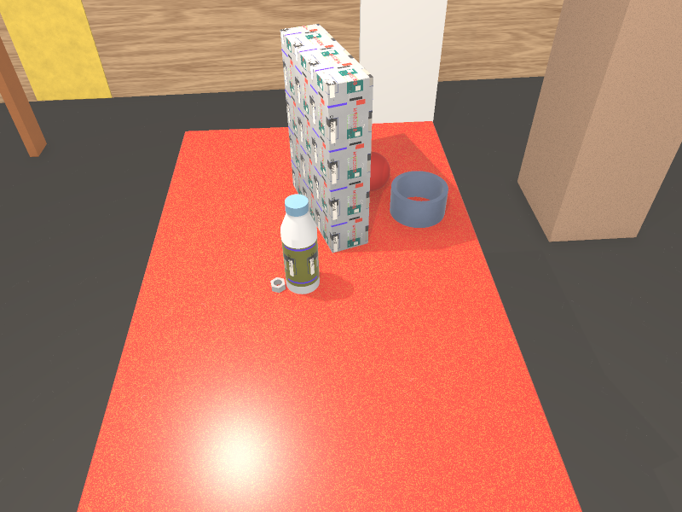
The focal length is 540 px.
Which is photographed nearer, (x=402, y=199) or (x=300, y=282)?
(x=300, y=282)

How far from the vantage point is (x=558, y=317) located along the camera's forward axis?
1898mm

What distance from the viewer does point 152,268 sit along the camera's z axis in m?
0.805

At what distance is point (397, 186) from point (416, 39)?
1577 millimetres

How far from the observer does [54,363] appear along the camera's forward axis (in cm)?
177.3

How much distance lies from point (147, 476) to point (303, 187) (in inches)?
19.41

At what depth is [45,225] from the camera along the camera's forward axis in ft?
7.531

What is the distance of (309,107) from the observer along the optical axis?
73.4 centimetres

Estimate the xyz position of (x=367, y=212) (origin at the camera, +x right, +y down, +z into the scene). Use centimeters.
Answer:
(3.8, -6.5, 79.7)

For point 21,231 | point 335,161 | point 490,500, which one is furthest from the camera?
point 21,231

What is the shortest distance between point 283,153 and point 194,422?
0.573 meters

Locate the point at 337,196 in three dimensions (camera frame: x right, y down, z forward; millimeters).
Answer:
(-5, -83, 757)

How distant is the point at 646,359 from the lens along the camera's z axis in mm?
1761

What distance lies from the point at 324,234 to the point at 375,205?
0.403 ft

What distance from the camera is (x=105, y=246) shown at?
2196 millimetres

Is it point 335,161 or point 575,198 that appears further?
point 575,198

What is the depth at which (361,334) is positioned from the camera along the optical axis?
27.96 inches
